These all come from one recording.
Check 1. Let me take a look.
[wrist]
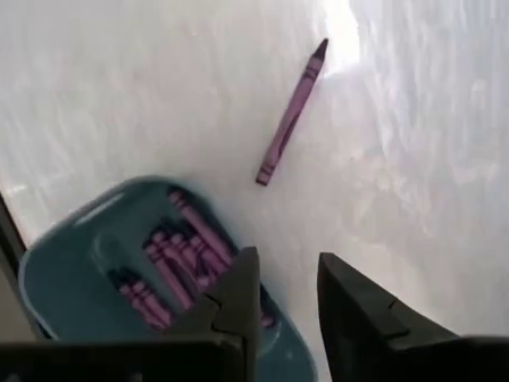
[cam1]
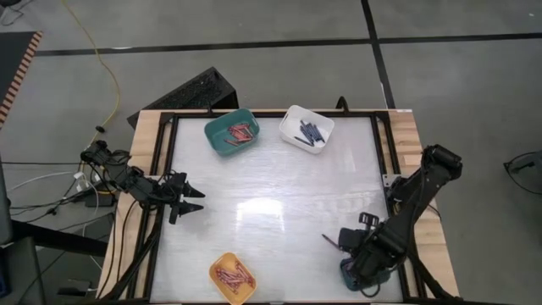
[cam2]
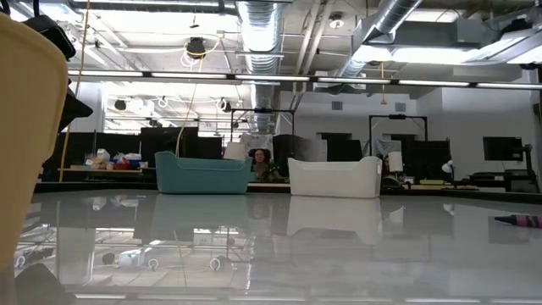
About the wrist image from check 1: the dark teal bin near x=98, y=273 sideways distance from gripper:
11.2 centimeters to the left
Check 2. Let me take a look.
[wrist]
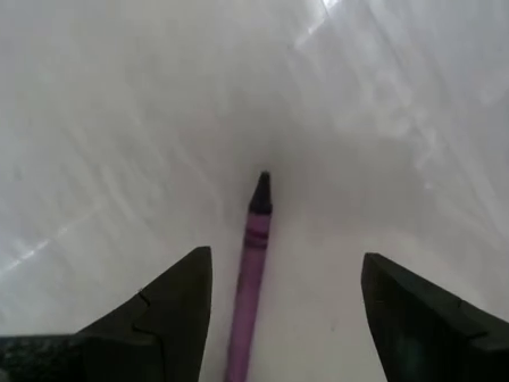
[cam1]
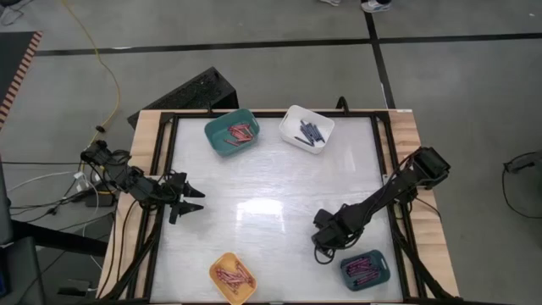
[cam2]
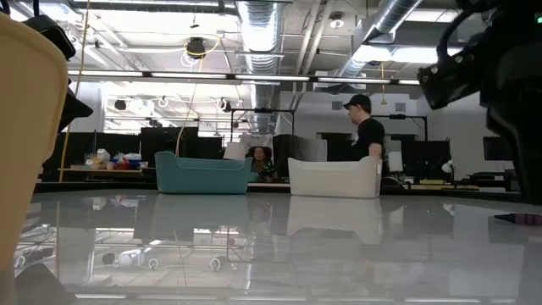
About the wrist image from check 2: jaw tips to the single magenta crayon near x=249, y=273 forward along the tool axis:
1.5 centimeters
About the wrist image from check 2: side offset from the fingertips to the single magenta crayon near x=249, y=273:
1.3 centimeters to the left
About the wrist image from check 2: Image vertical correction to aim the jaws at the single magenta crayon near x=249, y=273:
down
